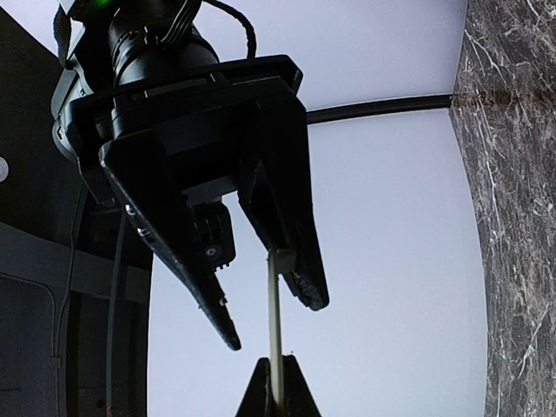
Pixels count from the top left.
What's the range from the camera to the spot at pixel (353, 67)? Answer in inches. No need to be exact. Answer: 27 in.
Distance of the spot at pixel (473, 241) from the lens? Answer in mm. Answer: 607 mm.
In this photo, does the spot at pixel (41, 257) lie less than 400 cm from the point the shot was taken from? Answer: Yes.
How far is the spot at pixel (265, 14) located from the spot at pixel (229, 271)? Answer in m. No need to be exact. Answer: 0.66 m.
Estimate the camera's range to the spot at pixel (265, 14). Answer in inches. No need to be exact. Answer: 22 in.
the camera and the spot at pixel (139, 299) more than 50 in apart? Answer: Yes.
